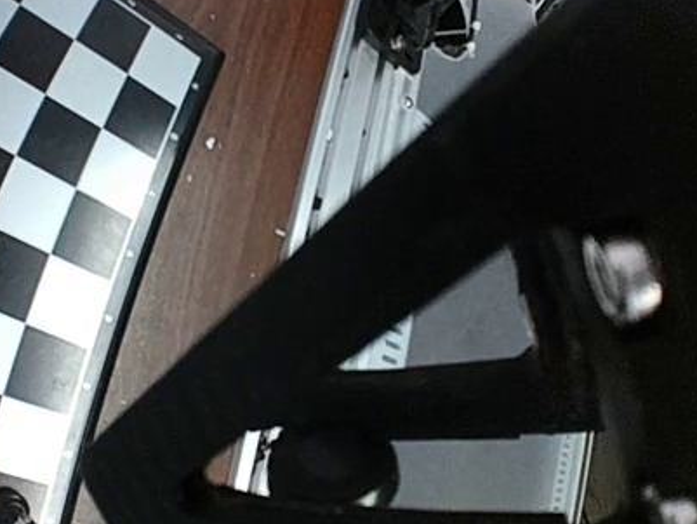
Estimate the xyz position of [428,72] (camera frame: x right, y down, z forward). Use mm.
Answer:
(68, -160, 476)

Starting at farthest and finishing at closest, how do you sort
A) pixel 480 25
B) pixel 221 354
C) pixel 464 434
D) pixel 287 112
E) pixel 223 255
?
1. pixel 480 25
2. pixel 287 112
3. pixel 223 255
4. pixel 464 434
5. pixel 221 354

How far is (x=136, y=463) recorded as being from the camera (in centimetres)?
6.4

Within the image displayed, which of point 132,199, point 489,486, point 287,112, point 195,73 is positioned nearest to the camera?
point 132,199

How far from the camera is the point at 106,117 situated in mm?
250

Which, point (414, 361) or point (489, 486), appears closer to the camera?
point (414, 361)

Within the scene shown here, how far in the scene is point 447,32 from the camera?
0.496 metres

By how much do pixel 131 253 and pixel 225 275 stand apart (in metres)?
0.068

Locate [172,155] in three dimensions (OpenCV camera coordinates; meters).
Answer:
(-0.086, -0.052, 0.276)

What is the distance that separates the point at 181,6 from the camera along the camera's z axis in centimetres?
30.1

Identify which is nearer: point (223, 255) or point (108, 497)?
point (108, 497)

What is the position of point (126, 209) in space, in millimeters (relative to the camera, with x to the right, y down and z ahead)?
(-102, -24, 255)

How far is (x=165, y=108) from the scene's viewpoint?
10.79 inches

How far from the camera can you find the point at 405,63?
0.441 m

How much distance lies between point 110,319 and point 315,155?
0.180 m

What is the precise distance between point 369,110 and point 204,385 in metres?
0.379

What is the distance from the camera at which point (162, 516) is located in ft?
0.213

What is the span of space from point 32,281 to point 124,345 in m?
0.062

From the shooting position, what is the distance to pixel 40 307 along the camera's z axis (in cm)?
22.2

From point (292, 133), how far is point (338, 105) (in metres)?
0.051

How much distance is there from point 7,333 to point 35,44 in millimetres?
126

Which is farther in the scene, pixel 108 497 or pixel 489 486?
pixel 489 486

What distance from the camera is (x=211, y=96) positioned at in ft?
1.031
